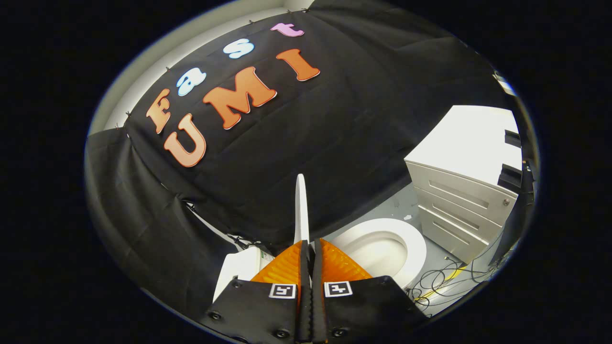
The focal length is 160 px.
Can you estimate how far the open toilet seat at <416, 248> is from pixel <265, 155>? No need to be exact. -> About 95cm
Depth-wise, pixel <280, 204> or the open toilet seat at <416, 248>: which comes first? -> The open toilet seat at <416, 248>
Pixel <213, 217> is how far from the camera? No need to be exact. -> About 106cm
camera to pixel <291, 169> longer than camera to pixel <419, 181>? -> Yes
Give me the range from the camera to pixel <350, 132>. No need to be exact. -> About 101cm
What's the distance to pixel <265, 155> from the camera position? No need to be exact. -> About 95cm
